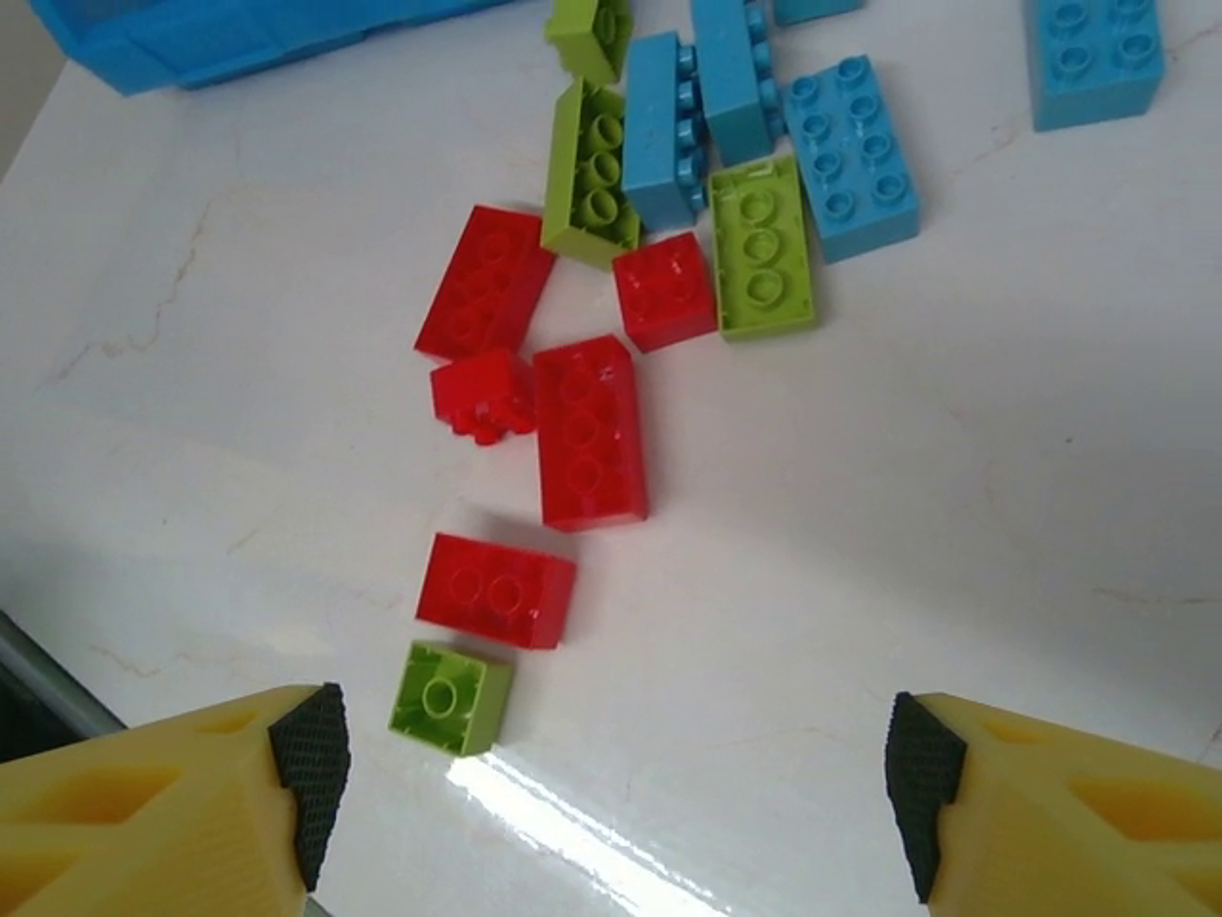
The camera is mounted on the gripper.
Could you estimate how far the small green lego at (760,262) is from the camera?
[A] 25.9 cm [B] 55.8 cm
[A] 25.9 cm
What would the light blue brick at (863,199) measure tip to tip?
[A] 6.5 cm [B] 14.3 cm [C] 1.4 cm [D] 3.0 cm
[A] 6.5 cm
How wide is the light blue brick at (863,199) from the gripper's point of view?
3.1 cm
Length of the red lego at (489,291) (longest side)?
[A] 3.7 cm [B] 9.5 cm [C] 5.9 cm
[C] 5.9 cm
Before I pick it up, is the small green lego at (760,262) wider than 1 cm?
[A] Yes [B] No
[A] Yes
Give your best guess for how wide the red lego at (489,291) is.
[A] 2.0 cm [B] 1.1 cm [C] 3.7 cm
[C] 3.7 cm
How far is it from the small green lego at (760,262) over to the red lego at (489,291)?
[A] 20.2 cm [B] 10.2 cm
[B] 10.2 cm
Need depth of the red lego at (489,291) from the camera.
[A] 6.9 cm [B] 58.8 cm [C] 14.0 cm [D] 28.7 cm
[D] 28.7 cm
